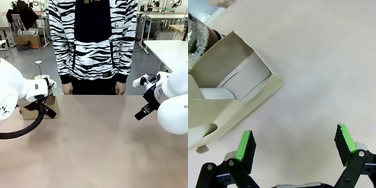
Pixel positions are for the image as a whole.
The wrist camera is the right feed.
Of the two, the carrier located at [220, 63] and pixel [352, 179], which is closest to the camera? Pixel [352, 179].
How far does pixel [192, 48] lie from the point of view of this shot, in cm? 17.4 cm.
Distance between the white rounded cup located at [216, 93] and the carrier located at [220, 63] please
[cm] 5.0 cm.
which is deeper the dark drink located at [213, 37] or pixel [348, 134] The dark drink located at [213, 37].
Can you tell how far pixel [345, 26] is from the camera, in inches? 9.0 in.
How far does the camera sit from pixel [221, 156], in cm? 25.3 cm.
